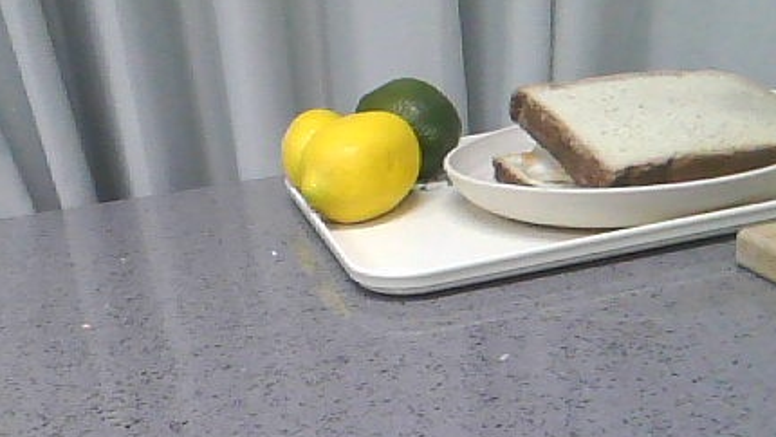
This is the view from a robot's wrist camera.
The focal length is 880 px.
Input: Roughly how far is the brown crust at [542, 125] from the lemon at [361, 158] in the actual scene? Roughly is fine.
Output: Around 10 cm, point to point.
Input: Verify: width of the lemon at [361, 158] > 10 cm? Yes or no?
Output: No
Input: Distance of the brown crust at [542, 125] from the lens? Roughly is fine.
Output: The camera is 48 cm from the brown crust at [542, 125].
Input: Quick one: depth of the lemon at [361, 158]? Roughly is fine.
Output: 51 cm from the camera.
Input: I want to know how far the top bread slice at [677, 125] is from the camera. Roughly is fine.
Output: Estimated at 46 cm.
